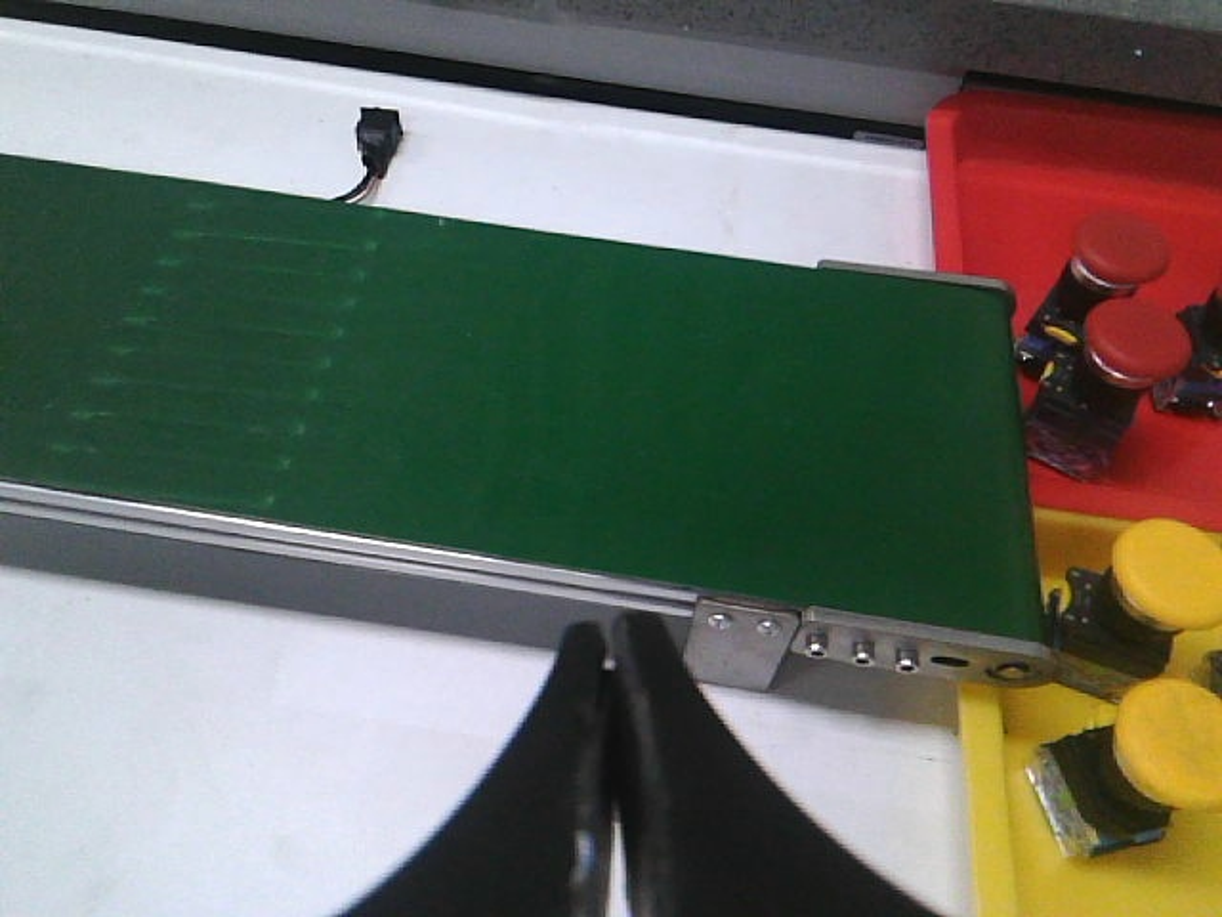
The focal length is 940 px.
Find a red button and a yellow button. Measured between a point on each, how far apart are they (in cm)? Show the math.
Red button: at (1121, 249), depth ~ 37.7 cm
Yellow button: at (1165, 562), depth ~ 30.0 cm
Difference across the image ~ 11.8 cm
Depth difference = 37.7 - 30.0 = 7.7 cm
Distance = sqrt(difference across the image**2 + depth difference**2) = sqrt(11.8**2 + 7.7**2) = 14.1 cm
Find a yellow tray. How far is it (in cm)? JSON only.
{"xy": [1169, 877], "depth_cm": 31.7}
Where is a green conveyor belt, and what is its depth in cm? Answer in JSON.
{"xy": [715, 425], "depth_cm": 33.4}
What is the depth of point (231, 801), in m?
0.325
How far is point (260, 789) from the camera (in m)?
0.327
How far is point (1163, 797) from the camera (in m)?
0.266
